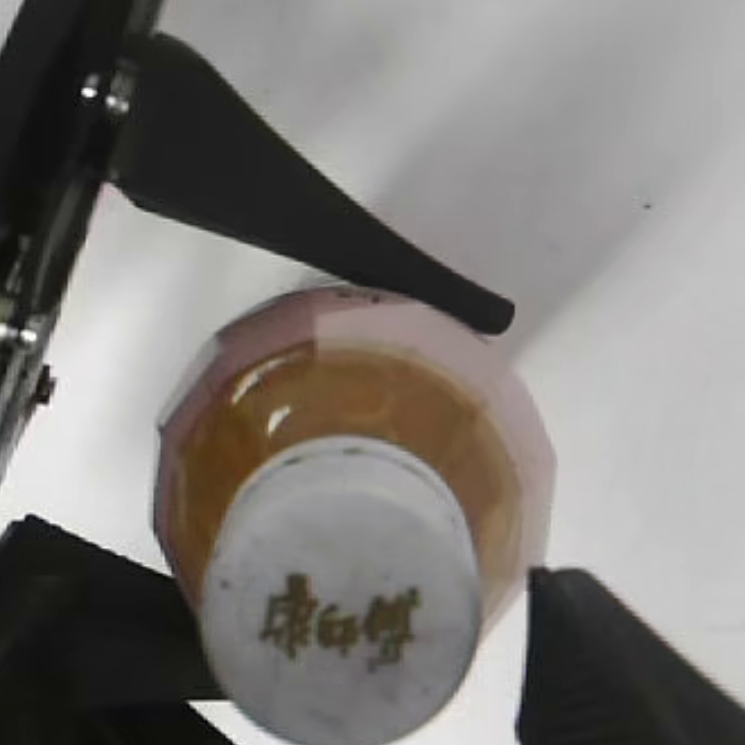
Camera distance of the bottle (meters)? 0.11 m, roughly.
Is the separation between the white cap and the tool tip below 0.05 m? Yes
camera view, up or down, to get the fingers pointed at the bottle Should be up.
